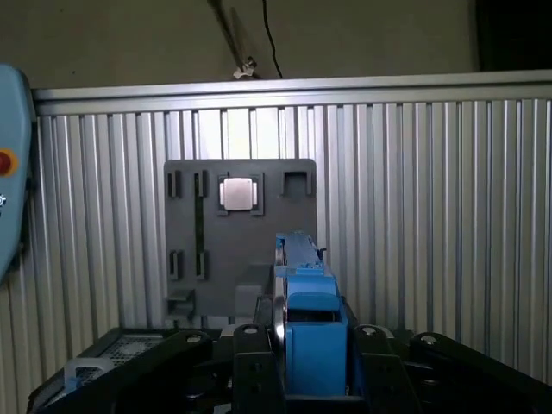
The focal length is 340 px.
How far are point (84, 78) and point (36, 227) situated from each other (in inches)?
40.87

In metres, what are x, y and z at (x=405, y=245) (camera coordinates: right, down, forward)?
(0.177, 0.047, 0.466)

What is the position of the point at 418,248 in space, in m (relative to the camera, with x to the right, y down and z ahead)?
(0.195, 0.052, 0.467)

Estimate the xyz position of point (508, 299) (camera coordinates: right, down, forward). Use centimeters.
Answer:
(32.1, 12.3, 46.7)

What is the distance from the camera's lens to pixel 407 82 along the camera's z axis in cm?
45.4

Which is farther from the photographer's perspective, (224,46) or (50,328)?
(224,46)

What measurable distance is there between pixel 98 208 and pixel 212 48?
984 mm

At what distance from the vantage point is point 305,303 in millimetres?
127

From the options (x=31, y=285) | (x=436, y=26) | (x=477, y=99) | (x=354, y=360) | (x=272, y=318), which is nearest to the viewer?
(x=354, y=360)

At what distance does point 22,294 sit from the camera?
1.594ft

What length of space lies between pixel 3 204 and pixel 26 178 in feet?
0.148

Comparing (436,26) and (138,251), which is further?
(436,26)

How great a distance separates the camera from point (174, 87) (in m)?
0.462

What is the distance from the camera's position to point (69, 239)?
479mm

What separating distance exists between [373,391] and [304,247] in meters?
0.118

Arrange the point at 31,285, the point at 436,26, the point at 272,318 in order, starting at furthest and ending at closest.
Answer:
the point at 436,26, the point at 31,285, the point at 272,318

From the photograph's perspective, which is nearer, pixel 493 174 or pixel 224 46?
pixel 493 174

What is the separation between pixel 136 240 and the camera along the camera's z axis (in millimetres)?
477

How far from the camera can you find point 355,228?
0.468 metres

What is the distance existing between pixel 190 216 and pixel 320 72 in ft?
3.161

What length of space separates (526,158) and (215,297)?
465 millimetres

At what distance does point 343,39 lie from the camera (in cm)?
122.9

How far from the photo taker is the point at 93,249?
1.573 feet
